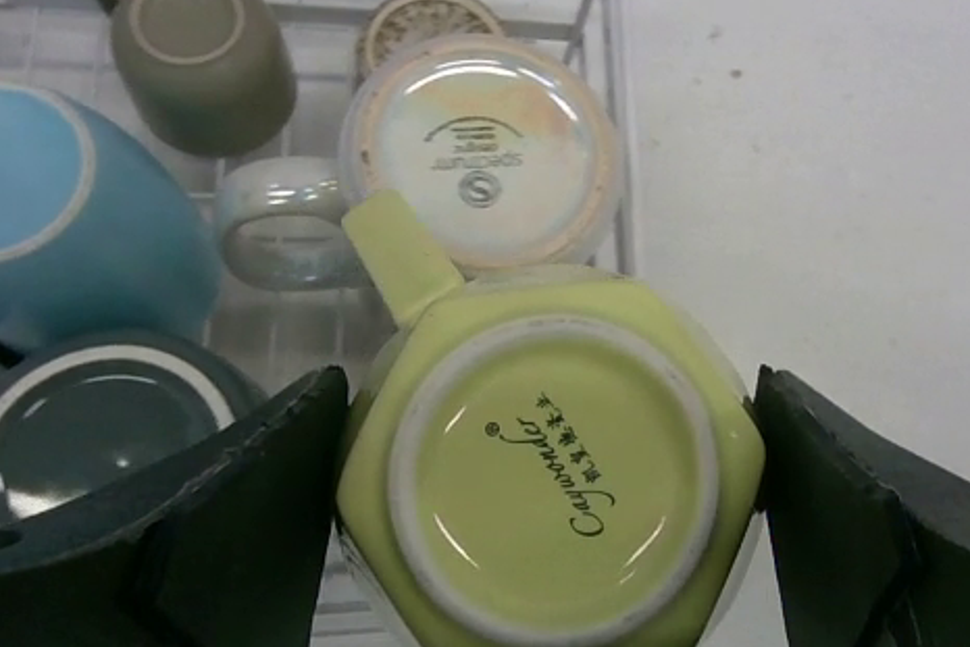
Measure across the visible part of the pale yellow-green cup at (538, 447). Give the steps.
Actual span ≈ 6.3 cm
Endpoints: (347, 443), (763, 453)
Span in pixels = √((763 − 347)² + (453 − 443)²) = 416 px
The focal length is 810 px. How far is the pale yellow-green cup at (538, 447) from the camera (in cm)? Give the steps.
Distance = focal length × actual span / span in pixels = 810 × 6.3 / 416 = 12.3 cm
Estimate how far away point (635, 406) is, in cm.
11.9
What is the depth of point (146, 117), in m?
0.319
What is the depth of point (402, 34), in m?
0.333
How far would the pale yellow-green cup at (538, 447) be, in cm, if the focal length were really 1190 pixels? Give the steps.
Distance = focal length × actual span / span in pixels = 1190 × 6.3 / 416 = 18.0 cm
